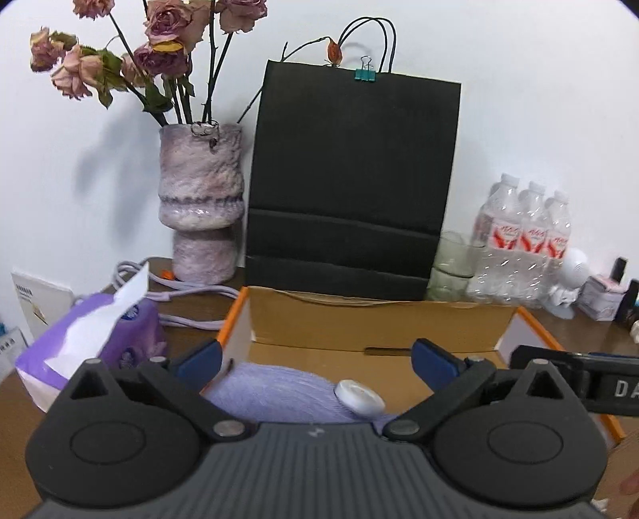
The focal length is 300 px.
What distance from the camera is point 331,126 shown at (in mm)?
343

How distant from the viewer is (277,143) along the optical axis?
35.1 cm

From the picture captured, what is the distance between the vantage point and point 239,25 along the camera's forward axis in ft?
0.81

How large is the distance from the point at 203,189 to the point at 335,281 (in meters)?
0.22

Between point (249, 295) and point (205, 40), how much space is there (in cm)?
45.1

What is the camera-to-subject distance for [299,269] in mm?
407

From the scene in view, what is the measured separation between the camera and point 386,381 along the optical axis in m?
0.29

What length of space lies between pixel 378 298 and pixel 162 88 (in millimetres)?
447

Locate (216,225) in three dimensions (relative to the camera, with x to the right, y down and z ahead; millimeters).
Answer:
(-139, -59, 395)

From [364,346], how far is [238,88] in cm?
43.7

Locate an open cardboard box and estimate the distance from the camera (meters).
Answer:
[371,323], 0.319 meters

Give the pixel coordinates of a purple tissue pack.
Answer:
(95, 339)

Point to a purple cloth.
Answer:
[275,395]

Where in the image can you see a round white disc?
(359,396)

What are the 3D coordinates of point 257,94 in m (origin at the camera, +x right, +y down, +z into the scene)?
(-0.095, -0.278, 0.412)

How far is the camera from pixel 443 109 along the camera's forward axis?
306 mm

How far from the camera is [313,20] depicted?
0.36m

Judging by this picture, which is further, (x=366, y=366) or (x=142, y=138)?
(x=142, y=138)

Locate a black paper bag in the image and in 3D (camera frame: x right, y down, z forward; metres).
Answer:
(351,180), at (0.043, -0.111, 0.362)

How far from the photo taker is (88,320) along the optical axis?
0.622ft

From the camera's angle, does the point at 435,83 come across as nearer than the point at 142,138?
Yes

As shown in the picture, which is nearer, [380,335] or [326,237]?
[380,335]
